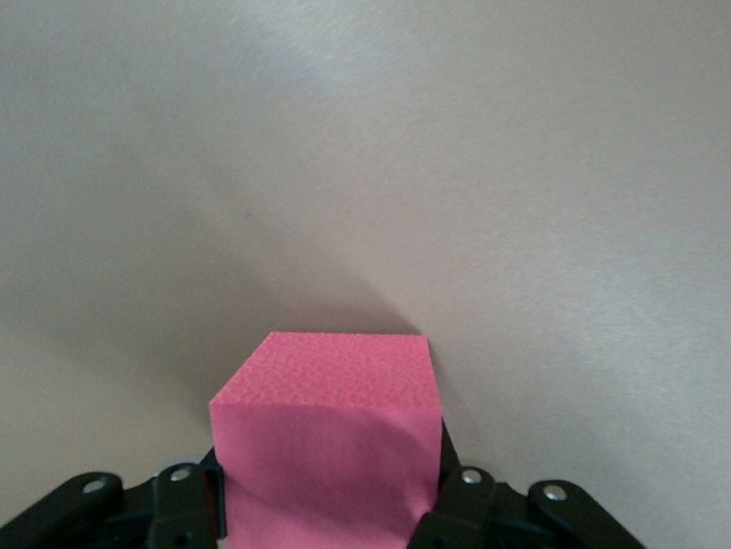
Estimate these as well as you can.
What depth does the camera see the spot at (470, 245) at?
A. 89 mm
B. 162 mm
B. 162 mm
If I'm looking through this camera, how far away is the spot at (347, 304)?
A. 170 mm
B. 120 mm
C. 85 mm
A. 170 mm
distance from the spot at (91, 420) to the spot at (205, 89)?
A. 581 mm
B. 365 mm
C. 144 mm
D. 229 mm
C. 144 mm
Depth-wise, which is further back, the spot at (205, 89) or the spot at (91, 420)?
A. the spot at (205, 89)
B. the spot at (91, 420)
B. the spot at (91, 420)
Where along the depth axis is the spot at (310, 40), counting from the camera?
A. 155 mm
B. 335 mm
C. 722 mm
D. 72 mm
A. 155 mm
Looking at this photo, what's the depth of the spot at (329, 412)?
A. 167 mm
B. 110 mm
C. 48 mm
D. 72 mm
B. 110 mm
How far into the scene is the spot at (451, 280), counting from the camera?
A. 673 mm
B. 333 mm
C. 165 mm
C. 165 mm
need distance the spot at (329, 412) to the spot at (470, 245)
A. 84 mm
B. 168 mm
A. 84 mm
